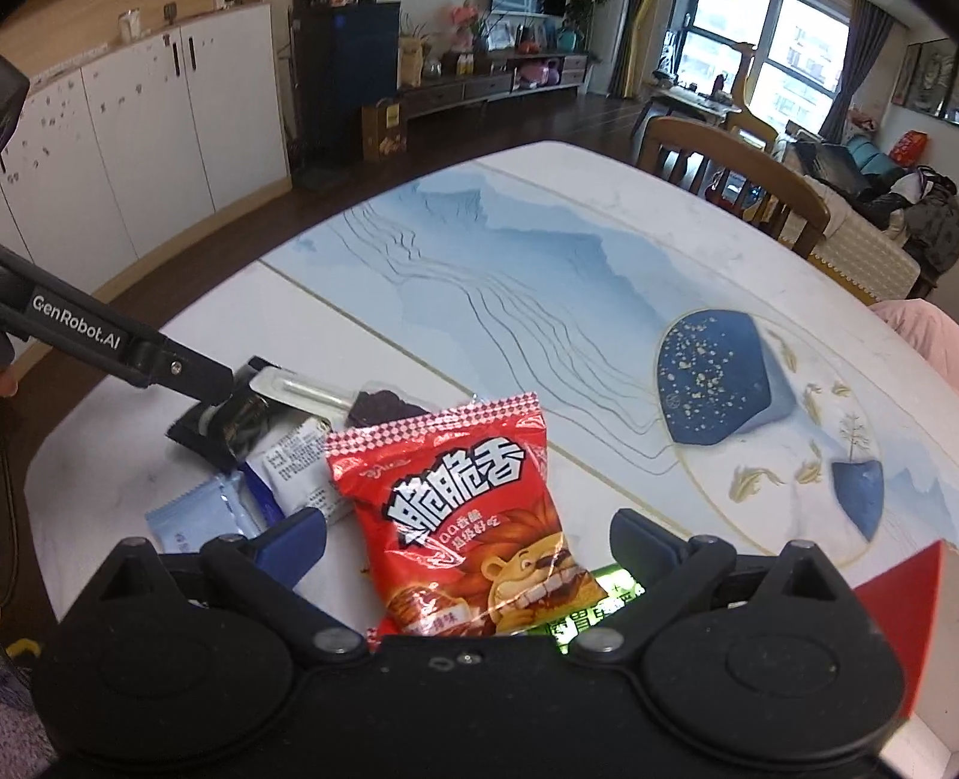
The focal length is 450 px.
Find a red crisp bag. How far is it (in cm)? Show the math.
Location: (467, 550)
Edges: (368, 552), (546, 490)
Apparent size = sqrt((546 - 368)**2 + (552 - 490)**2) = 188 px
True size ~ 7.5 cm
Distance from the camera = focal length * true size / apparent size = 450 * 7.5 / 188 = 18.0 cm
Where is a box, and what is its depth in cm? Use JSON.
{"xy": [384, 123], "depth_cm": 188.8}
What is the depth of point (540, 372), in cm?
29.0
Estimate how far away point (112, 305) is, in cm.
134.1
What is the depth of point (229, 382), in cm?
17.9
